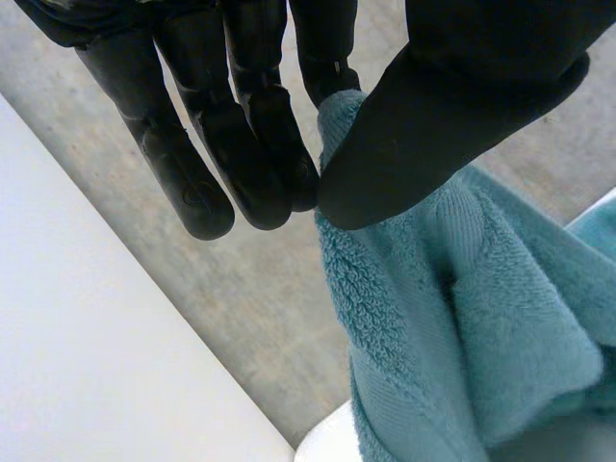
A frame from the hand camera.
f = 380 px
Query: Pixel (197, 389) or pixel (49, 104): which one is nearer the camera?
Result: Pixel (197, 389)
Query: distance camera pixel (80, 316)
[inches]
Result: Roughly 17.7 inches
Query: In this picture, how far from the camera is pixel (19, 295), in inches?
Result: Roughly 16.0 inches
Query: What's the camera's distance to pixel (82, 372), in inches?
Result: Roughly 15.6 inches
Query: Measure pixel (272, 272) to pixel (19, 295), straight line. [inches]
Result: Roughly 13.6 inches
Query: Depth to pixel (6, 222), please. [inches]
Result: Roughly 18.6 inches
